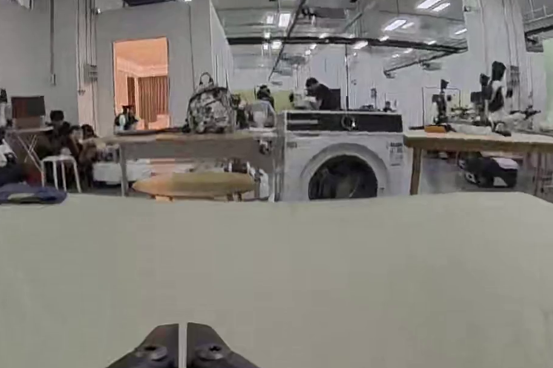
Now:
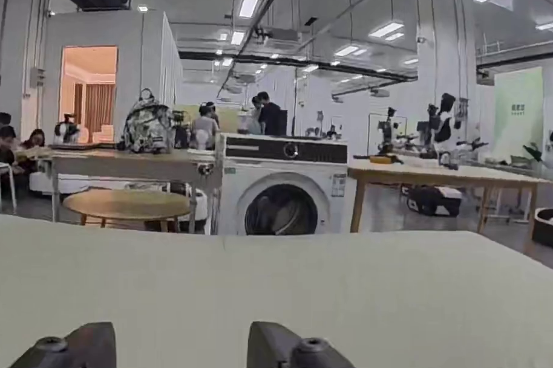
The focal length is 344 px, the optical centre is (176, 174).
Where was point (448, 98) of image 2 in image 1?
[498, 66]
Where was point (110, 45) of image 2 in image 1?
[159, 37]
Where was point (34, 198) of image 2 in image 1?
[98, 188]
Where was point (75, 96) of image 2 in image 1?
[129, 90]
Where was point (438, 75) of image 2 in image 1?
[488, 44]
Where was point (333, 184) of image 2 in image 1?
[391, 152]
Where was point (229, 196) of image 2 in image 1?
[292, 169]
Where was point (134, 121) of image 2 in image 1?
[196, 104]
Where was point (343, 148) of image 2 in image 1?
[398, 118]
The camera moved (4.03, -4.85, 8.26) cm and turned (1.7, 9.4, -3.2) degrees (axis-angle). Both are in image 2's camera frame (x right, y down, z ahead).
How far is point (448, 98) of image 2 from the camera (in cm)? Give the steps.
In image 1: (498, 66)
Lens distortion: too large to triangulate
Depth ≈ 338.7 cm
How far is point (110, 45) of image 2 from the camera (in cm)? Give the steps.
In image 1: (159, 37)
Lens distortion: too large to triangulate
Depth ≈ 617.8 cm
